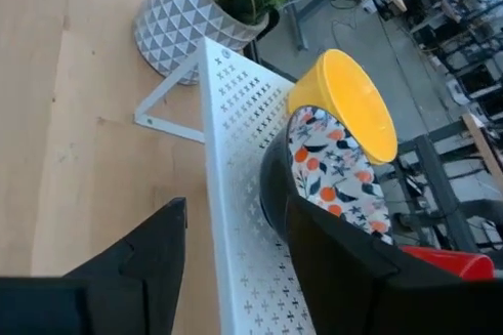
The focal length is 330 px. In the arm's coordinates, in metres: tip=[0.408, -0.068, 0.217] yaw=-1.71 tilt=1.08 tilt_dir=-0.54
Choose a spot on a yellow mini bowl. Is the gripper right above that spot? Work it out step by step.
Yellow mini bowl: pixel (360, 114)
Going straight down, the gripper lands at: (49, 301)
Error right in the picture ≈ 0.229 m
Error up in the picture ≈ 0.187 m
Picture right, in the arm's axes = (cos(yaw), sin(yaw)) = (cos(-1.71), sin(-1.71)) = (-0.139, -0.990)
Picture up, in the arm's axes = (-sin(yaw), cos(yaw)) = (0.990, -0.139)
Move = error right × picture right + error up × picture up = 0.229 × (-0.139, -0.990) + 0.187 × (0.990, -0.139) = (0.153, -0.253) m
New position = tip + move = (0.408, -0.068) + (0.153, -0.253) = (0.561, -0.321) m
Length of the move = √(0.153² + (-0.253)²) = 0.296 m
Lined up (within 0.02 m)? 0.296 ≥ 0.02, so no
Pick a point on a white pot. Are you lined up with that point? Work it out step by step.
White pot: pixel (180, 16)
Going straight down, the gripper lands at: (49, 301)
Error right in the picture ≈ 0.043 m
Error up in the picture ≈ 0.282 m
Picture right, in the arm's axes = (cos(yaw), sin(yaw)) = (cos(-1.71), sin(-1.71)) = (-0.139, -0.990)
Picture up, in the arm's axes = (-sin(yaw), cos(yaw)) = (0.990, -0.139)
Move = error right × picture right + error up × picture up = 0.043 × (-0.139, -0.990) + 0.282 × (0.990, -0.139) = (0.273, -0.082) m
New position = tip + move = (0.408, -0.068) + (0.273, -0.082) = (0.681, -0.150) m
Length of the move = √(0.273² + (-0.082)²) = 0.285 m
Lined up (within 0.02 m)? 0.285 ≥ 0.02, so no
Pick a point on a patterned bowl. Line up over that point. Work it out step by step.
Patterned bowl: pixel (317, 167)
Going straight down, the gripper lands at: (49, 301)
Error right in the picture ≈ 0.143 m
Error up in the picture ≈ 0.095 m
Picture right, in the arm's axes = (cos(yaw), sin(yaw)) = (cos(-1.71), sin(-1.71)) = (-0.139, -0.990)
Picture up, in the arm's axes = (-sin(yaw), cos(yaw)) = (0.990, -0.139)
Move = error right × picture right + error up × picture up = 0.143 × (-0.139, -0.990) + 0.095 × (0.990, -0.139) = (0.074, -0.155) m
New position = tip + move = (0.408, -0.068) + (0.074, -0.155) = (0.482, -0.223) m
Length of the move = √(0.074² + (-0.155)²) = 0.172 m
Lined up to begin with (within 0.02 m)? 0.172 ≥ 0.02, so no
